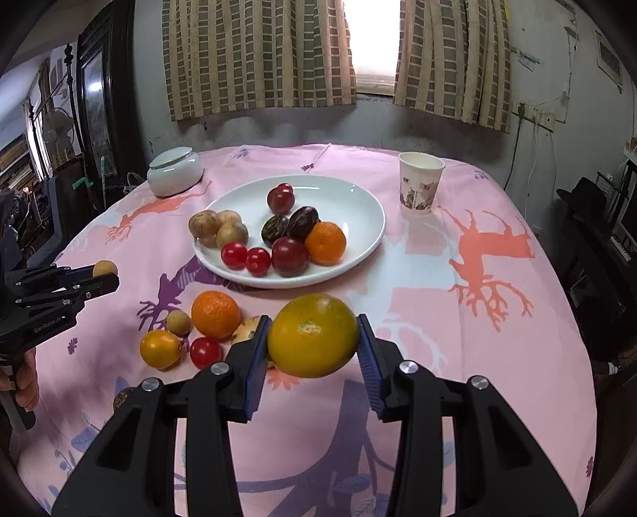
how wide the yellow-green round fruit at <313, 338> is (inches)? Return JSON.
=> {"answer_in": 1.6}
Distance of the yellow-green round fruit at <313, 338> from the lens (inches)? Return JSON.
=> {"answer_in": 3.8}
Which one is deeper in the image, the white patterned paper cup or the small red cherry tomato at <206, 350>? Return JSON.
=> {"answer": "white patterned paper cup"}
